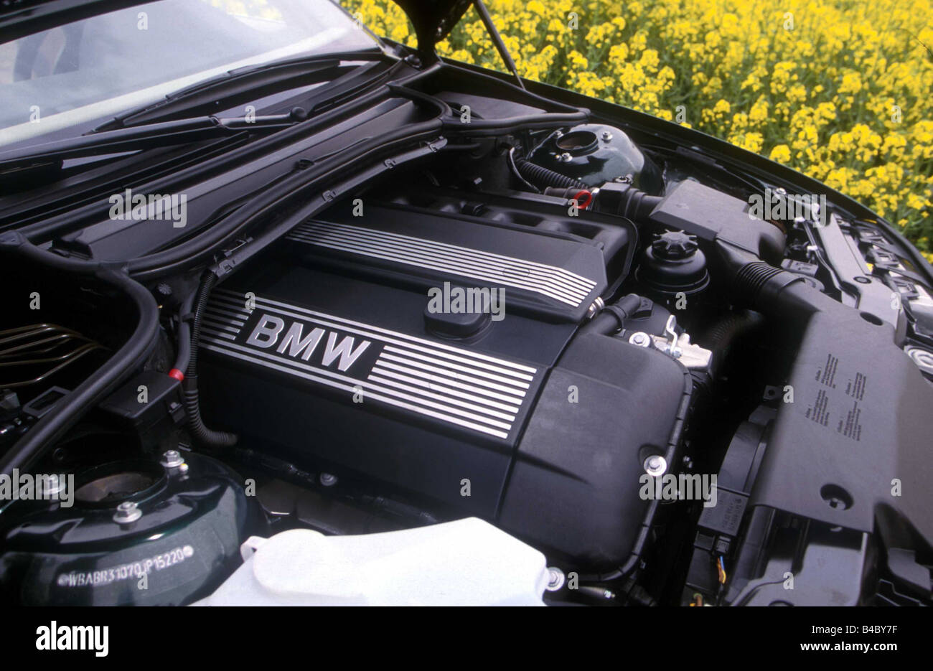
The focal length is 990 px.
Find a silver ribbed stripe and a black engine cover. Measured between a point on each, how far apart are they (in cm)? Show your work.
Silver ribbed stripe: at (394, 368), depth ≈ 117.3 cm
Black engine cover: at (446, 395), depth ≈ 114.0 cm
Offset in the image plane ≈ 7.0 cm
Depth offset = 117.3 - 114.0 = 3.3 cm
Straight-line distance = √(offset in the image plane² + depth offset²) = √(7.0² + 3.3²) = 7.7 cm
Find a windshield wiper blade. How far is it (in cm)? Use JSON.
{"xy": [245, 85], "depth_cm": 138.5}
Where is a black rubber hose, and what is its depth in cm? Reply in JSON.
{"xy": [191, 377], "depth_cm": 115.6}
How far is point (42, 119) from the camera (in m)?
1.21
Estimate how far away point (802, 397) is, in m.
1.15
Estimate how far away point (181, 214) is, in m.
1.22
